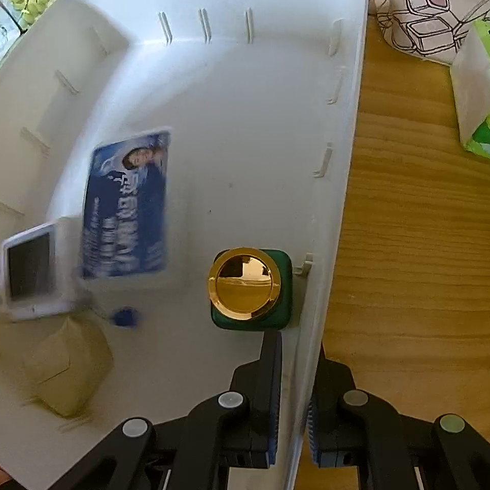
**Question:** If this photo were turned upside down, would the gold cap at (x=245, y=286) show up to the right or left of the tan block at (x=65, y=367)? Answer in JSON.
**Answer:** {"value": "left"}

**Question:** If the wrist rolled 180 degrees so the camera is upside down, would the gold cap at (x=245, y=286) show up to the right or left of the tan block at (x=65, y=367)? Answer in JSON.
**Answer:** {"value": "left"}

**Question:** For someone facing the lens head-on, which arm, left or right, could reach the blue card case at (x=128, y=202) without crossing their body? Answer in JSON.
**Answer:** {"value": "right"}

